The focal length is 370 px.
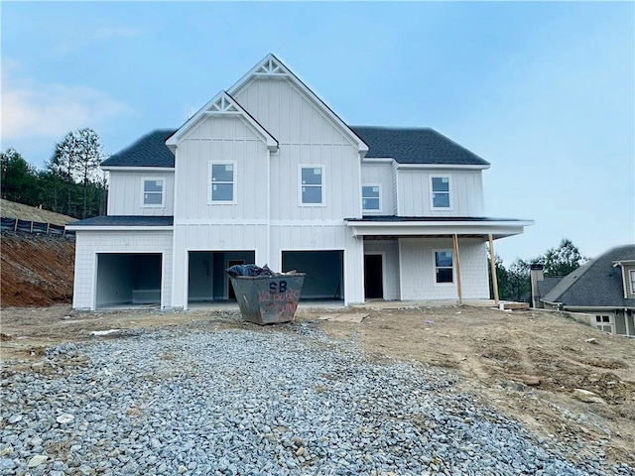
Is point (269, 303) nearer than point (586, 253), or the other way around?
point (269, 303)

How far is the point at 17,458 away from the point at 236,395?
6.51ft

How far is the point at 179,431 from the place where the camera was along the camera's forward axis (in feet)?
10.9

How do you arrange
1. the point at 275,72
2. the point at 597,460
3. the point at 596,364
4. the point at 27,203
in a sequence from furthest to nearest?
1. the point at 27,203
2. the point at 275,72
3. the point at 596,364
4. the point at 597,460

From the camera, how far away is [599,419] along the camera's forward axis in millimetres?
4277

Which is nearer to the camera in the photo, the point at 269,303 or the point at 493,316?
the point at 269,303

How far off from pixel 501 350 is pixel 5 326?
11643 mm

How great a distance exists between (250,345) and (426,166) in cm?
1206

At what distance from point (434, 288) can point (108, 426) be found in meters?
13.7

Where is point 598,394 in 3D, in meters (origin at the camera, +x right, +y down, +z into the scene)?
(3.98, 2.21, 5.16)

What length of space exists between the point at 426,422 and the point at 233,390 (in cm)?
222

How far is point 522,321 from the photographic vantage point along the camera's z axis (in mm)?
10508

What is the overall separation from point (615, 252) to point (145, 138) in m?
29.8

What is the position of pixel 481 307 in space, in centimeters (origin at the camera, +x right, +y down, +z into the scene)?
(581, 247, 1292)

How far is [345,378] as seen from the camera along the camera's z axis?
511 cm

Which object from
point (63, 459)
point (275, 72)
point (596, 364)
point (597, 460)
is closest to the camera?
point (63, 459)

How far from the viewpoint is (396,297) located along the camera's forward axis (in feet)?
50.9

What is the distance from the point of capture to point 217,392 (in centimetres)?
429

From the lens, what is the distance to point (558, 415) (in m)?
4.29

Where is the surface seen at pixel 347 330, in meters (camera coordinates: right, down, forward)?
(0.73, 2.23, 8.80)

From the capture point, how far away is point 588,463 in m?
3.31

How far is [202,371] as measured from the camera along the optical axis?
5027 mm

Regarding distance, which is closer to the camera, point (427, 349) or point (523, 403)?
point (523, 403)
